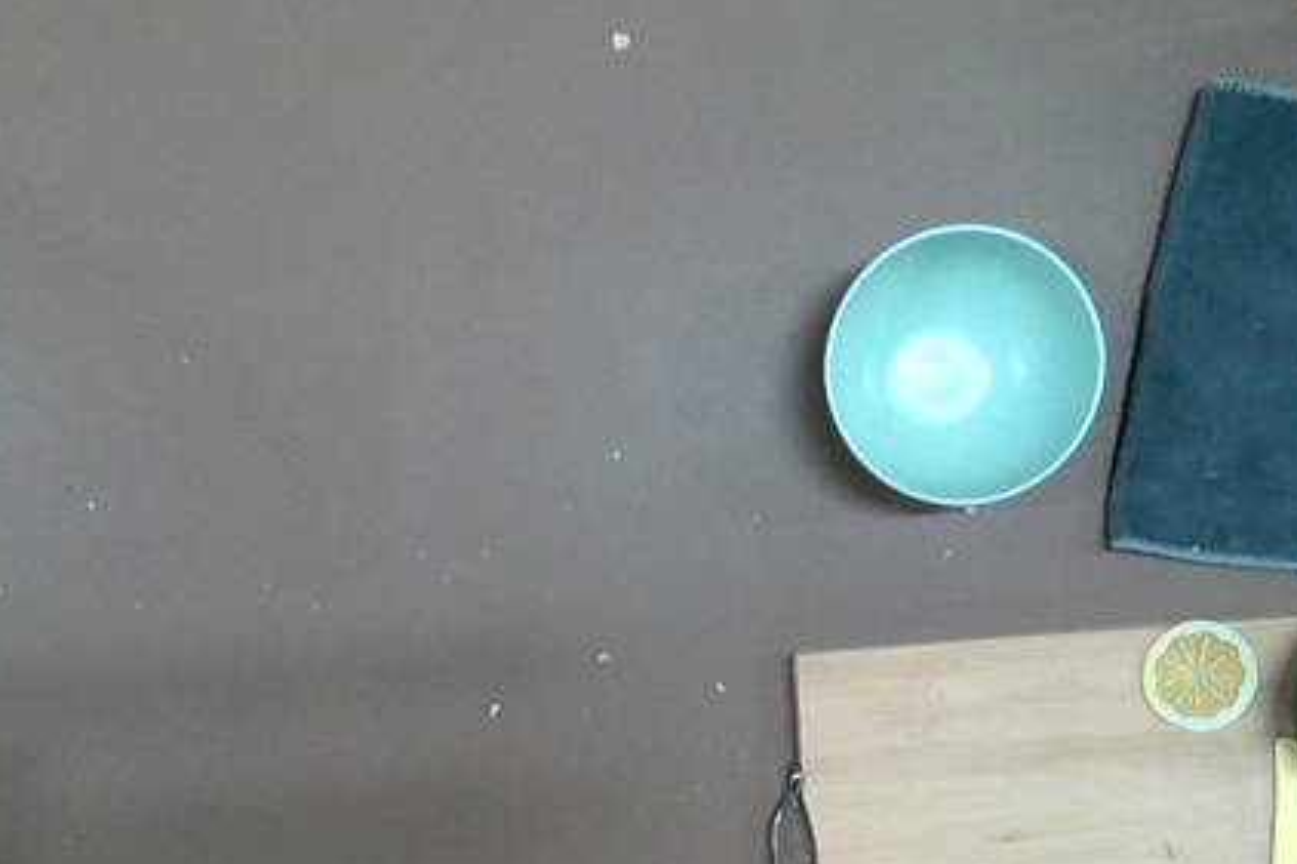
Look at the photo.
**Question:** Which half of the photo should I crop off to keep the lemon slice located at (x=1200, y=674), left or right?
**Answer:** left

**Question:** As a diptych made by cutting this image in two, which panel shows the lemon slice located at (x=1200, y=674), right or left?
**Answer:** right

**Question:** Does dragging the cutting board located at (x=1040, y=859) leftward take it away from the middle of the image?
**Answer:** no

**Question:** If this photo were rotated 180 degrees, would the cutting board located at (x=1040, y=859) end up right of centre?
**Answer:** no

